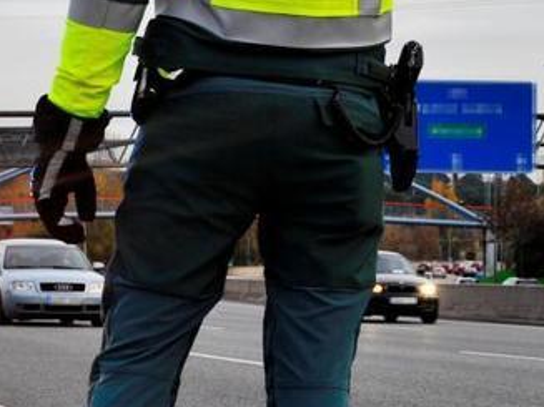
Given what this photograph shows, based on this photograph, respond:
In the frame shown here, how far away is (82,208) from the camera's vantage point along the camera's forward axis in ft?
11.6

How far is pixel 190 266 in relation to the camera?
3.36m

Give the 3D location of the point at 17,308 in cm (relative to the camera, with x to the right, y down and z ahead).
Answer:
(-333, 138, 2337)

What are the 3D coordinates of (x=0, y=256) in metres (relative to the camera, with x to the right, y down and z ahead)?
(-3.81, 0.75, 25.02)

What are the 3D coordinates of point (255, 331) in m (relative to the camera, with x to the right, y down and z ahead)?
(-0.20, 1.49, 21.00)

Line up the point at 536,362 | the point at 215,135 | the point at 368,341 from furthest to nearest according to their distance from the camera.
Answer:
1. the point at 368,341
2. the point at 536,362
3. the point at 215,135

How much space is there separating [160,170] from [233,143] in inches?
5.8

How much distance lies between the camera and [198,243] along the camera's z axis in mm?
3359

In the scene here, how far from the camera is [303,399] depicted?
341 cm

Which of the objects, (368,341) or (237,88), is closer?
(237,88)

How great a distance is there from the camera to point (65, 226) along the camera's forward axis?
3.59 metres

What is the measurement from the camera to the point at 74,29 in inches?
133

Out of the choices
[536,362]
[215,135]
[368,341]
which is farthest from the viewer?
[368,341]

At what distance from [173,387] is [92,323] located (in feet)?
71.7

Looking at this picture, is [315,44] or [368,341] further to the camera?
[368,341]

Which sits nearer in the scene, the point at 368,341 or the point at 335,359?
the point at 335,359

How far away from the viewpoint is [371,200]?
11.4ft

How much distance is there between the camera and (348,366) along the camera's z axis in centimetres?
345

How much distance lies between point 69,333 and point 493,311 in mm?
14147

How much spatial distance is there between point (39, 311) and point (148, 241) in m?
20.3

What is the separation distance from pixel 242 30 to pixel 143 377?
681 millimetres

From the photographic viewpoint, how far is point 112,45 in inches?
132

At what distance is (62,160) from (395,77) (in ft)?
2.26
